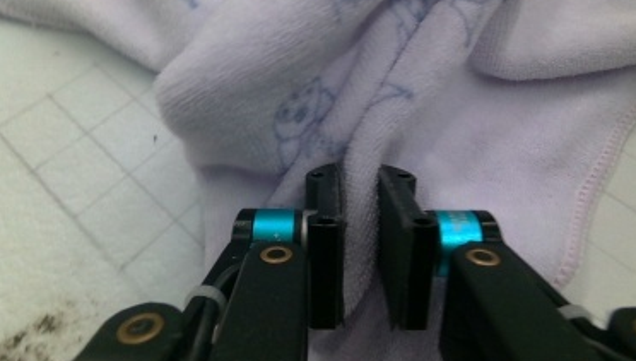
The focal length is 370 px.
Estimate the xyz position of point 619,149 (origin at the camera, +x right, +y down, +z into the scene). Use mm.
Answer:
(104, -11, 125)

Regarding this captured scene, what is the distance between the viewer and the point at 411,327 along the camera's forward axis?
3.00 inches

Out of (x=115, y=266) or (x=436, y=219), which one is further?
(x=115, y=266)

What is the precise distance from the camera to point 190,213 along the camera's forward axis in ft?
0.37

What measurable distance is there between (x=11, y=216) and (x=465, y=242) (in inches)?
5.06

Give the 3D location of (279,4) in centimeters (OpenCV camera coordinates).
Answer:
(-0.9, -4.1, 8.6)

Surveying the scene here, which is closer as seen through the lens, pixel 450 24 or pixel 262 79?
pixel 262 79

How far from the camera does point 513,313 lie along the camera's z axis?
55 mm

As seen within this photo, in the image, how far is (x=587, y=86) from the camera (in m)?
0.13

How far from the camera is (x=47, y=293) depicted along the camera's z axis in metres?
0.10

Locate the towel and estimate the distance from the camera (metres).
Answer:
(404, 103), 0.102 metres

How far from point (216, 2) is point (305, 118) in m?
0.05

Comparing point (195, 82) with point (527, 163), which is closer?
point (195, 82)

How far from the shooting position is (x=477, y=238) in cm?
7.6

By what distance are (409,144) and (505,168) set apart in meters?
0.03

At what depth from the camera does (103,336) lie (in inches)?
2.07

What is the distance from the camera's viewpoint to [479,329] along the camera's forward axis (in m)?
0.06

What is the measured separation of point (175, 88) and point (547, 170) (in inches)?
4.10
